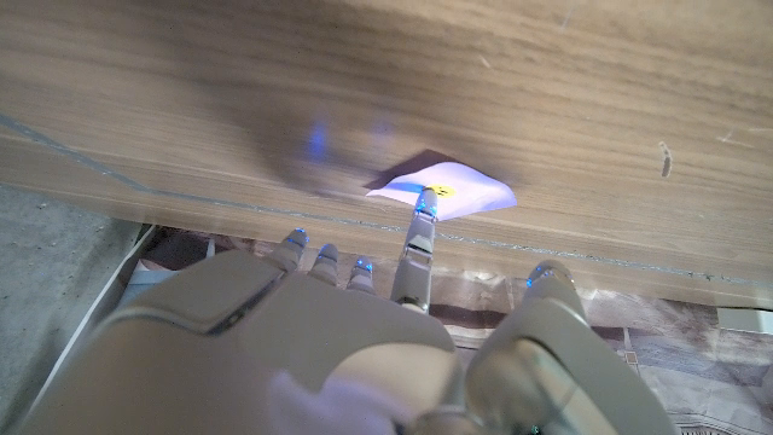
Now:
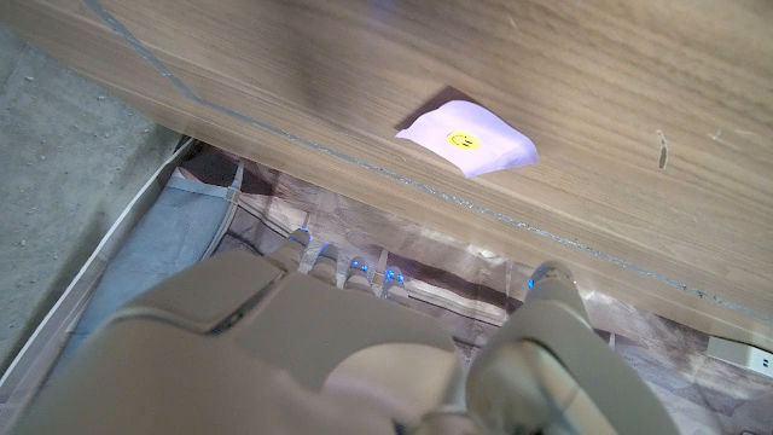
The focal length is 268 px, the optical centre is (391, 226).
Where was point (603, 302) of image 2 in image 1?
[607, 298]
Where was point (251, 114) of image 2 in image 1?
[210, 194]
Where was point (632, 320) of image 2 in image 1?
[640, 310]
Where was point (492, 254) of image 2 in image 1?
[488, 275]
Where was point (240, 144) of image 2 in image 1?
[207, 222]
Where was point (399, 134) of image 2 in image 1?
[371, 192]
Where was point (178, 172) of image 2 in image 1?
[141, 265]
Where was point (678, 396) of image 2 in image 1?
[706, 379]
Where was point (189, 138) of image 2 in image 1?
[150, 226]
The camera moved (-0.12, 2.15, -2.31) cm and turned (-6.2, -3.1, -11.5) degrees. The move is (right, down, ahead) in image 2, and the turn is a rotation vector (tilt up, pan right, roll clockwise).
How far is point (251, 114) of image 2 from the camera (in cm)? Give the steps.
In image 1: (210, 194)
Lens distortion: small, but non-square pixels can throw off triangulation
Estimated depth ≈ 30.0 cm
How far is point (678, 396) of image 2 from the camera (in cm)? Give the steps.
In image 1: (706, 379)
Lens distortion: small, but non-square pixels can throw off triangulation
Estimated depth ≈ 60.2 cm
